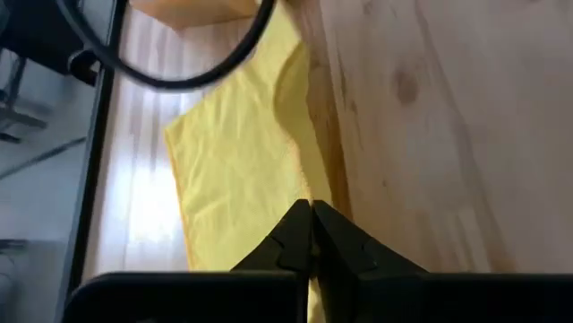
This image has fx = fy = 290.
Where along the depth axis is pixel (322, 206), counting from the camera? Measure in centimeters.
9.8

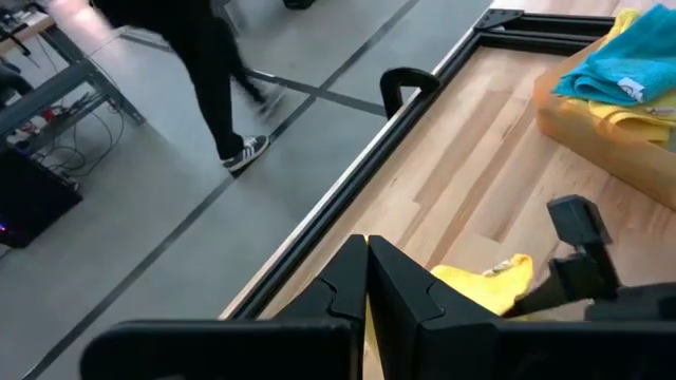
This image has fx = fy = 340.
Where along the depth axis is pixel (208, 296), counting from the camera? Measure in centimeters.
156.3

